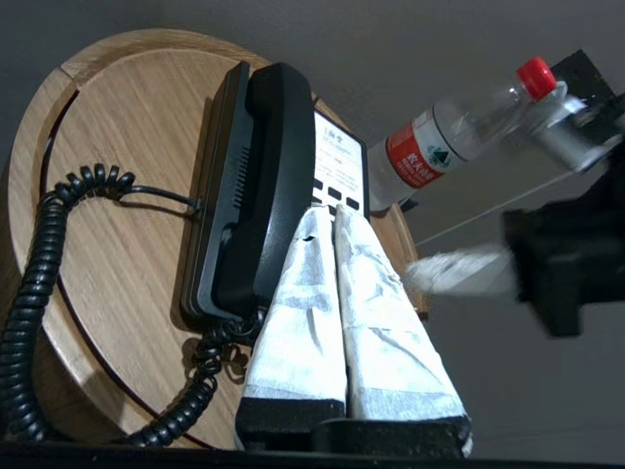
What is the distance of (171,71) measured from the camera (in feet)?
1.18

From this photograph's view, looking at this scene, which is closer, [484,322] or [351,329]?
[351,329]

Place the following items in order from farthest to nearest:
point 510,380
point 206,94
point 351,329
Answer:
1. point 510,380
2. point 206,94
3. point 351,329

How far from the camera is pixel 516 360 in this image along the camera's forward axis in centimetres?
98.0

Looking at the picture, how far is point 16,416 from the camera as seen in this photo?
0.19 metres

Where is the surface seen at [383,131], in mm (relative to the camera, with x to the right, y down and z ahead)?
(120, -173, 727)

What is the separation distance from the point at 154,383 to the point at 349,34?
1.534 feet

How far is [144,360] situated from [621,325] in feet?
3.00

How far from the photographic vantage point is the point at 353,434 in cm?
6.4

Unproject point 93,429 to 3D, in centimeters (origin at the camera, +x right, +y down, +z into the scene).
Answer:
(-11.6, 10.3, 21.8)

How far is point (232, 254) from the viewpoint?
262mm

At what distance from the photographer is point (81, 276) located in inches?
9.36

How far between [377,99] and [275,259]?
0.47 metres

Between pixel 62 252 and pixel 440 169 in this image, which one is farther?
pixel 440 169

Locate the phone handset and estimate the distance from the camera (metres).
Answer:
[273, 182], 0.272 metres

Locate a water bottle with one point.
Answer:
[440,147]

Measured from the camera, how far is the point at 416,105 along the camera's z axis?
0.68 m

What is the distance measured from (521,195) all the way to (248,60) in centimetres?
84.3

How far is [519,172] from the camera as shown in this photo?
955mm
